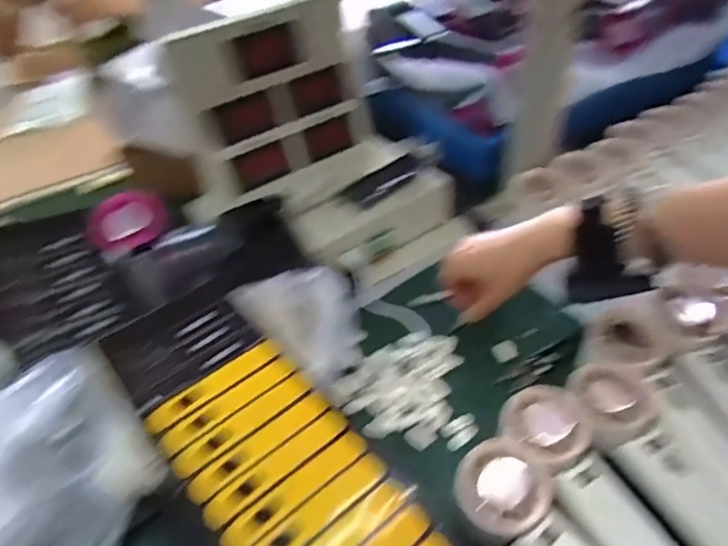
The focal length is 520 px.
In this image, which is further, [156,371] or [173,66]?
[173,66]

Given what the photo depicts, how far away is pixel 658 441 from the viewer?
1.216ft

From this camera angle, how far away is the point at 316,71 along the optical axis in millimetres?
572

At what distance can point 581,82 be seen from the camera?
0.71m

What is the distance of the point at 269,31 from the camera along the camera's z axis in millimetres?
531

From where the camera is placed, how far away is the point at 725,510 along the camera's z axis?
0.35 meters

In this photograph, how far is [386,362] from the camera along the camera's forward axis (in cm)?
48.4

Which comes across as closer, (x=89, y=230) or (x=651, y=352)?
(x=651, y=352)

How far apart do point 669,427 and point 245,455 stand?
0.30 metres

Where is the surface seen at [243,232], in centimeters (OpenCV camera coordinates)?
(-12.4, -4.2, 53.4)

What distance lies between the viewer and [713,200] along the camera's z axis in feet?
1.21

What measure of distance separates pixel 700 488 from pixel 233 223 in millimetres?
458

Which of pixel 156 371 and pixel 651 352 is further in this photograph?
pixel 651 352

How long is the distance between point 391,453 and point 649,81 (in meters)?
0.62

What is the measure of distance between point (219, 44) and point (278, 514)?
440 millimetres

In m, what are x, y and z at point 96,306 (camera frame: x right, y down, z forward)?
(-0.247, 0.031, 0.481)

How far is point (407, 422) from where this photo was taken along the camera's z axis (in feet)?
1.45

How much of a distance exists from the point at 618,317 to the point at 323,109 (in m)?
0.38

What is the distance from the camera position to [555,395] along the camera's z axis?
39.1cm

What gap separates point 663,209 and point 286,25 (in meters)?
0.39

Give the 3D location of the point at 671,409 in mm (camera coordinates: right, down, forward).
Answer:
(232, 103, 395)

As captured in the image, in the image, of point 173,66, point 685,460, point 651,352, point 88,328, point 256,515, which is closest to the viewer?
point 256,515

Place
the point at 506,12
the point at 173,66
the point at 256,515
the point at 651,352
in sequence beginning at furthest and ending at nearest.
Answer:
the point at 506,12
the point at 173,66
the point at 651,352
the point at 256,515
